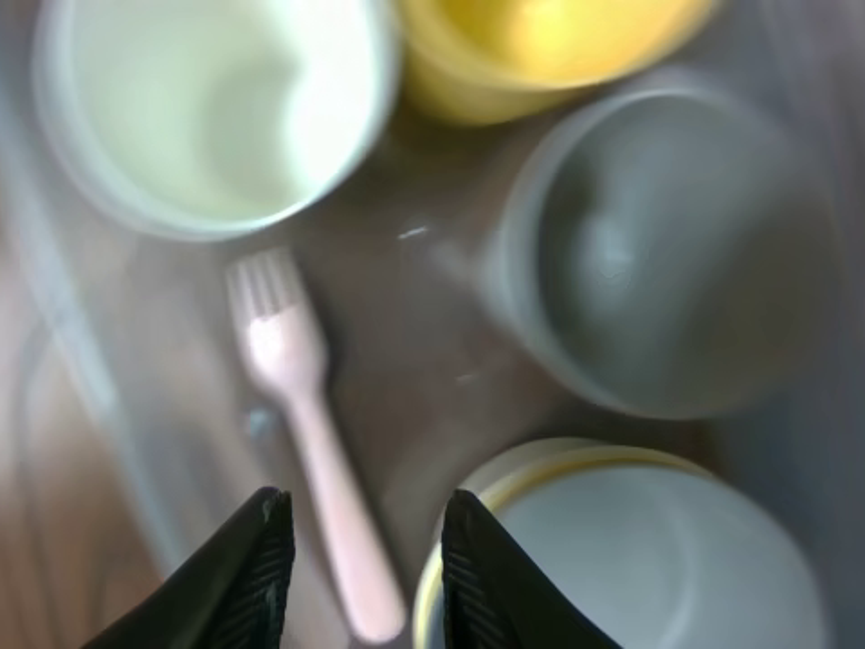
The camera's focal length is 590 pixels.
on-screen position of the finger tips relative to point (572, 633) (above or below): above
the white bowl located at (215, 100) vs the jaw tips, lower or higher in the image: higher
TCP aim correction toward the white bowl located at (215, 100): left 3.5 cm and up 6.2 cm
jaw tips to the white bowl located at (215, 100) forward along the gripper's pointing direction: 7.4 cm
